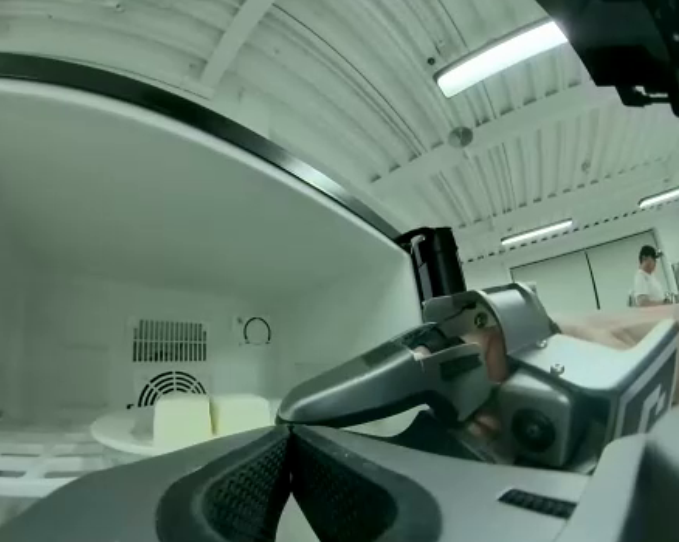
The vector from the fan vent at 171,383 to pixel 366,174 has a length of 3.05 m.
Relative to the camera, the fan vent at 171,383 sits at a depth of 0.22 m.
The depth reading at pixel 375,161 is 2.72 m.
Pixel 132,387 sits 0.18 m from the camera.
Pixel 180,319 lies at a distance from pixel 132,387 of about 0.11 m.
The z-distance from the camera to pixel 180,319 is 0.26 m.
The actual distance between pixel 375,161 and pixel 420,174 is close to 0.53 m.
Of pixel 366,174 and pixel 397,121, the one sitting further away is pixel 366,174.
